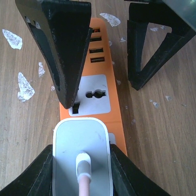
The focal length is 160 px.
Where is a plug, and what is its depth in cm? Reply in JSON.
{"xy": [80, 136], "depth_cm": 7.8}
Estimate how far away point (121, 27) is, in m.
0.19
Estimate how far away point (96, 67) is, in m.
0.14
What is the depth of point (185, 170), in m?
0.14
